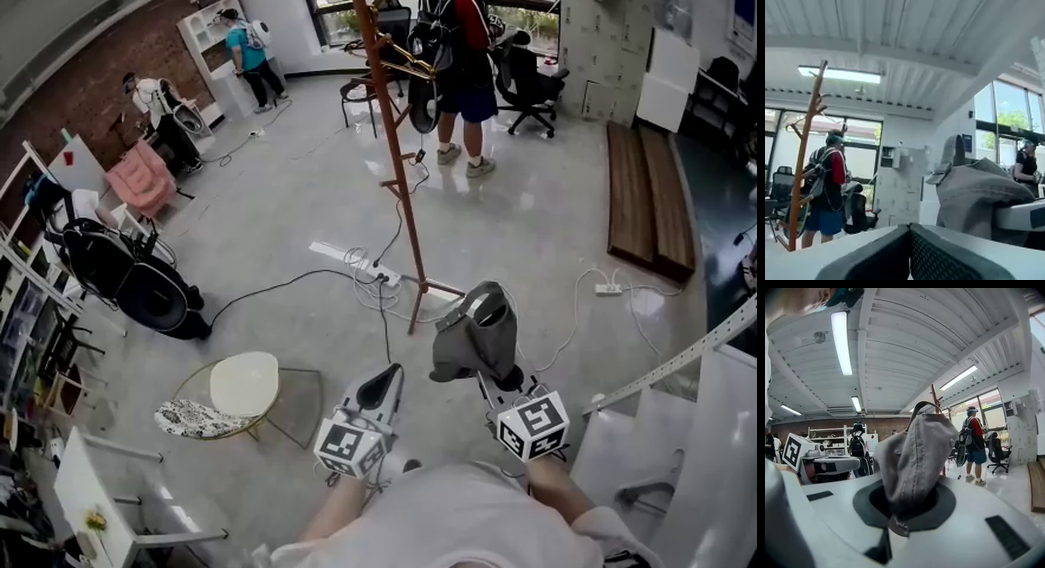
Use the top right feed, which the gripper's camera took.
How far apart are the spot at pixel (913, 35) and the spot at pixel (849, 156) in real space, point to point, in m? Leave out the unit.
2.97
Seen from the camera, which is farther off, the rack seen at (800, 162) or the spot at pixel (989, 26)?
spot at pixel (989, 26)
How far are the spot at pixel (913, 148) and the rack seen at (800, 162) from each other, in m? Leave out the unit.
2.97
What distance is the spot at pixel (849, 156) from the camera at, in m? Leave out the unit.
3.91
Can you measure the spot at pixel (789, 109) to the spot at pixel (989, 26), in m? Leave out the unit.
4.51
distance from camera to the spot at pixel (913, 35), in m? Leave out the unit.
1.97
